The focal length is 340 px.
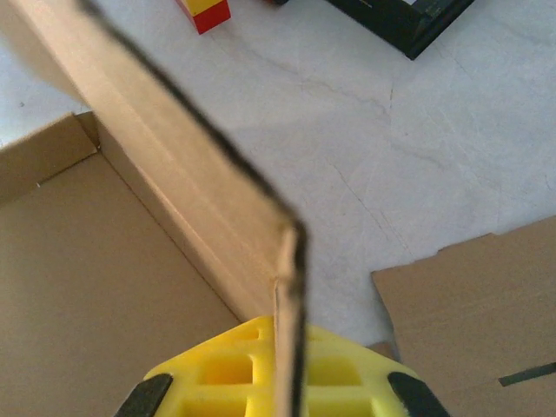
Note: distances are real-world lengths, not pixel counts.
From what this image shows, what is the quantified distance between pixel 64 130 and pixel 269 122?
144mm

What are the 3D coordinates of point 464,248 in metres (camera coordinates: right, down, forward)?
(0.124, 0.025, 0.221)

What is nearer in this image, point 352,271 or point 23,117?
point 352,271

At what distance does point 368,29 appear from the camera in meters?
0.275

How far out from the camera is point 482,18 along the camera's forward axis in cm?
26.9

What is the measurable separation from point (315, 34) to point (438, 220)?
177 mm

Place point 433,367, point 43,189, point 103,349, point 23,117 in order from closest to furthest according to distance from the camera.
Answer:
point 433,367, point 103,349, point 43,189, point 23,117

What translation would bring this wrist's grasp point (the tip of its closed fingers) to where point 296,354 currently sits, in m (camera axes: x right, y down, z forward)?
(0.003, -0.005, -0.022)

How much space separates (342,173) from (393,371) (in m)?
0.191

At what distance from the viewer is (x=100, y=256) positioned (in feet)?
0.767

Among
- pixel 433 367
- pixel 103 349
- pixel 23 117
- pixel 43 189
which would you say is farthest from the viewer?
pixel 23 117

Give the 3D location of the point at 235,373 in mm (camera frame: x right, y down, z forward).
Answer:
(-8, 35, 72)

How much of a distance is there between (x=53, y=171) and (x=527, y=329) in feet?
1.071

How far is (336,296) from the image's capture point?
8.75 inches

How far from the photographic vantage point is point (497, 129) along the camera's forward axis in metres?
0.243

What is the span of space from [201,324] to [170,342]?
2.2cm

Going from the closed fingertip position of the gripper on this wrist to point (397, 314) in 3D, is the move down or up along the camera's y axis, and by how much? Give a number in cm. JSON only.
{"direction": "down", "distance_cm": 2.6}

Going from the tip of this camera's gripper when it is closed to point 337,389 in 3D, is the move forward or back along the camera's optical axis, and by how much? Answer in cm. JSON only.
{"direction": "back", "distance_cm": 3.4}

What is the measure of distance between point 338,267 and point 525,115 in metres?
0.176

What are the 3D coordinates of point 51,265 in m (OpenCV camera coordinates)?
(-0.153, 0.038, 0.233)

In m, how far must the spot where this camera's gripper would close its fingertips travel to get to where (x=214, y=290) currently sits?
0.138

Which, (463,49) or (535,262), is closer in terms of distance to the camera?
(535,262)

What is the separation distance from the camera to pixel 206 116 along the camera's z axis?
10.50 inches

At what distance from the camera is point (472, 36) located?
26.6 cm

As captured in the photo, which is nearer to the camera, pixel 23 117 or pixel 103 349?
pixel 103 349

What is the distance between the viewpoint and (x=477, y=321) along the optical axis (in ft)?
0.631

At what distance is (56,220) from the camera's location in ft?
0.797
